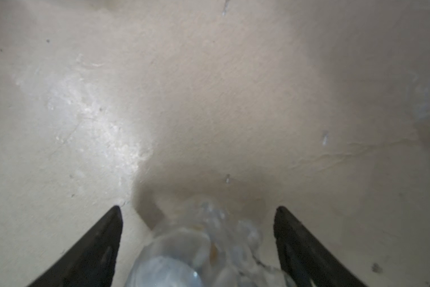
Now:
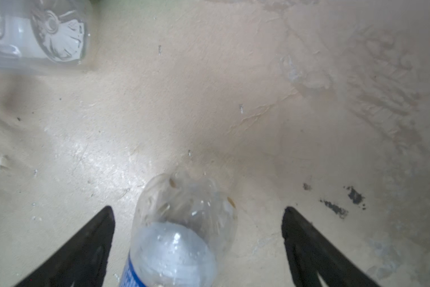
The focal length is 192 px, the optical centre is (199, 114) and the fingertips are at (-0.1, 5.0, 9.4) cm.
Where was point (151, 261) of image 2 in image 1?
out of view
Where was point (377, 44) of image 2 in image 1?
out of view
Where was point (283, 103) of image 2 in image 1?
[390, 149]
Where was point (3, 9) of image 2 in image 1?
out of view
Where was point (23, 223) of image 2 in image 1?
out of view
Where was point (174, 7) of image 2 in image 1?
out of view
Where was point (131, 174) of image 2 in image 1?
[135, 184]
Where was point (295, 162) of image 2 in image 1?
[374, 233]
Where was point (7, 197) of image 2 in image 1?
out of view
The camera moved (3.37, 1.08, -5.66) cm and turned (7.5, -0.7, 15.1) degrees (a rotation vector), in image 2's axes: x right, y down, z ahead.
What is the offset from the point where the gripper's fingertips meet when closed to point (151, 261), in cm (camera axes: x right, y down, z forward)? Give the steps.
Same point in image 1: out of view, so can't triangulate
Depth ~ 10.9 cm
Right of the camera ~ -2.7 cm
Down from the camera ~ 7.8 cm
From the fingertips = (right, down, depth) - fingertips = (-2.7, 7.8, 10.9) - (-0.1, 5.0, 9.4) = (-2.6, 2.8, 1.5) cm
Would closing now pinch that exact spot? no
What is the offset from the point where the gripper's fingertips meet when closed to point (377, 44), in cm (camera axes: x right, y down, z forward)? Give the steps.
Same point in image 1: out of view, so can't triangulate
Depth ~ 14.7 cm
Right of the camera ~ 13.7 cm
Down from the camera ~ -5.1 cm
From the fingertips = (right, down, depth) - fingertips = (13.7, -5.1, 14.7) - (-0.1, 5.0, 9.4) = (13.8, -10.1, 5.3) cm
Would closing now pinch that exact spot? no
